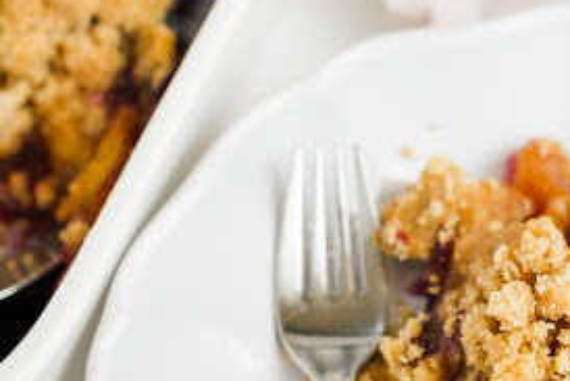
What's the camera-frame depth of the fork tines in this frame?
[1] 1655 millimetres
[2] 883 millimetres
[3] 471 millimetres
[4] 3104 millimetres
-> 3
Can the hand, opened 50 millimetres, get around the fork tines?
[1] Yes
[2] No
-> 1
